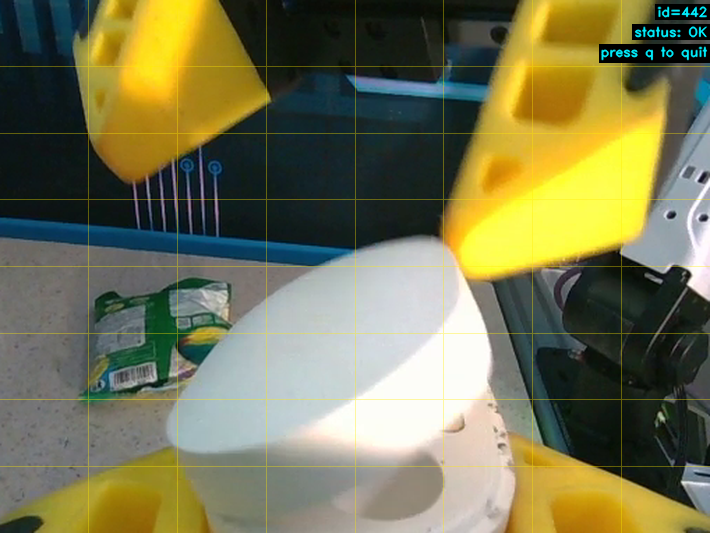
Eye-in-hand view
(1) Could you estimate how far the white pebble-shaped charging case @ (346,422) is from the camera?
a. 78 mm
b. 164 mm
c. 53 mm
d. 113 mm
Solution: c
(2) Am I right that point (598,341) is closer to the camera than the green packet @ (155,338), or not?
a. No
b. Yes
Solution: b
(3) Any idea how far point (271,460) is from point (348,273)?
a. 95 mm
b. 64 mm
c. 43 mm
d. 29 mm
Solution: d
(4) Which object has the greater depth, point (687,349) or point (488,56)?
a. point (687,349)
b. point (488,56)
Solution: b
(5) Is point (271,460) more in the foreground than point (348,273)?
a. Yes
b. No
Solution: a
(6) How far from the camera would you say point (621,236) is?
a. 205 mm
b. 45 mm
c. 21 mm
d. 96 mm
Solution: d
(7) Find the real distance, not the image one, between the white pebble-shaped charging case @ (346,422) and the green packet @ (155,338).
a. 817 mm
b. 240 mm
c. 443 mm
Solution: c
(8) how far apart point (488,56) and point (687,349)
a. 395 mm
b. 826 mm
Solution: a
